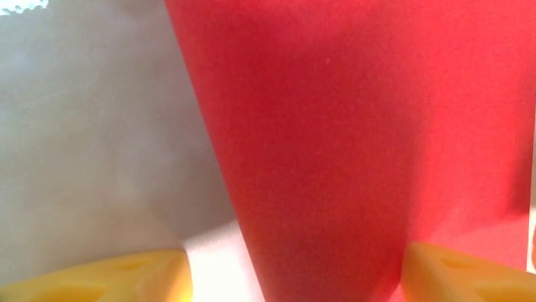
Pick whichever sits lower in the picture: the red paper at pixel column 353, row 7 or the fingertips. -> The fingertips
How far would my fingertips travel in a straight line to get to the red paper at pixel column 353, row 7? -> About 5.9cm
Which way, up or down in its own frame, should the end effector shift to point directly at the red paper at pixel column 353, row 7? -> Up
